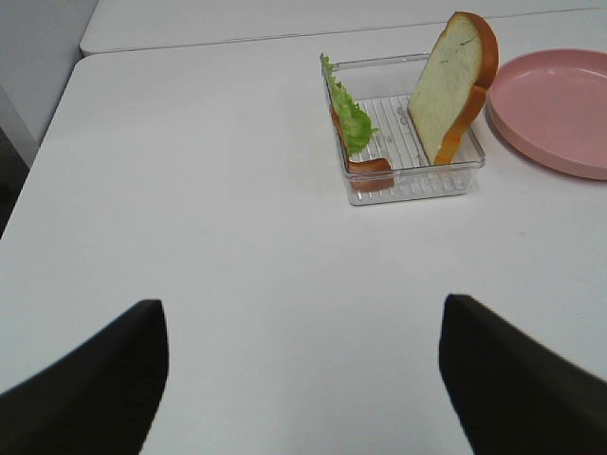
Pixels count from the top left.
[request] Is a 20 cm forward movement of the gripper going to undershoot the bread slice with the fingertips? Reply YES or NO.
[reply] YES.
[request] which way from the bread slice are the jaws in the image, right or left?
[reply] Left.
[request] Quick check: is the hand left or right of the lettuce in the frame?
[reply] Left.
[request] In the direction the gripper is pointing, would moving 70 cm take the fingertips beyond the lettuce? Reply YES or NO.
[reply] YES.
